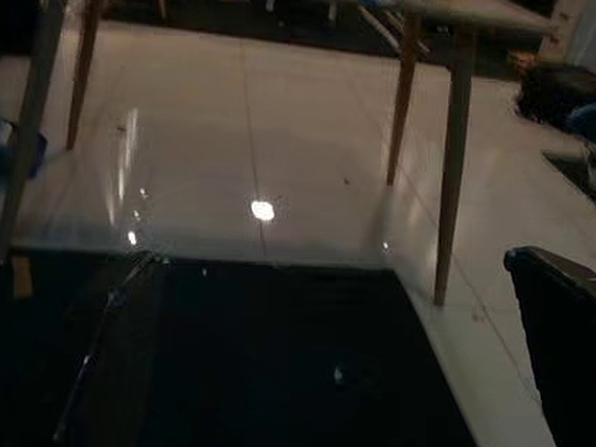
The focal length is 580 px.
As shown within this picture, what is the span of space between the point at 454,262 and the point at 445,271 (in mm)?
197

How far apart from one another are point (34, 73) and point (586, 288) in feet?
3.935

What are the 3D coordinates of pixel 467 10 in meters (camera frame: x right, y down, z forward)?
(0.320, -0.402, 1.074)

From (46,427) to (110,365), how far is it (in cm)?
1.5

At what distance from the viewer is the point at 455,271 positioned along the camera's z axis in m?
1.442

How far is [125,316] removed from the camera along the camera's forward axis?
3.36 inches

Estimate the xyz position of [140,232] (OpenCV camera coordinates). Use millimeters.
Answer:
(-368, 21, 1356)

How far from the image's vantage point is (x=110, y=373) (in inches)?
3.18

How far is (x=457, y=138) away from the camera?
4.035 feet

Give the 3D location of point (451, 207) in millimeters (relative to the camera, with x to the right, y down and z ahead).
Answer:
(330, -36, 1246)

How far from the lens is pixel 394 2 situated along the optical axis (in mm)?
1038

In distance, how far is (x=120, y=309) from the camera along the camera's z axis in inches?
3.34

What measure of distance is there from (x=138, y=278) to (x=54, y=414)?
30 mm

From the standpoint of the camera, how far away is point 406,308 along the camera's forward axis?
1280mm

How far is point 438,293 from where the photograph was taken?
130.6 cm

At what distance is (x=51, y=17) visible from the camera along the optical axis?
107.1 cm

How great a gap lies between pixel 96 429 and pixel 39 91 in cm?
117.5
